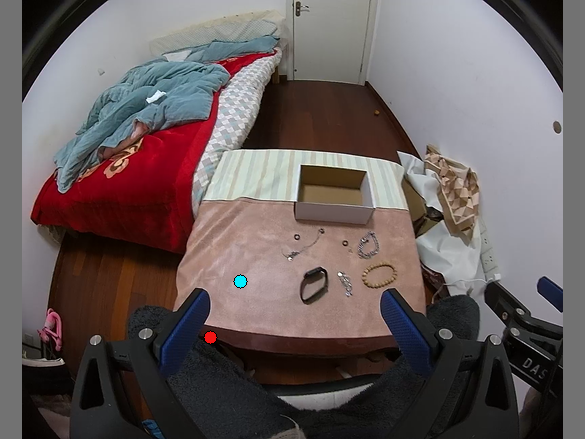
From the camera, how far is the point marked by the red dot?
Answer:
14.6 inches
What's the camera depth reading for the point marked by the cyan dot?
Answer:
16.6 inches
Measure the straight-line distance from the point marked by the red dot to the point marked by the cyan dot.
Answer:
5.7 inches
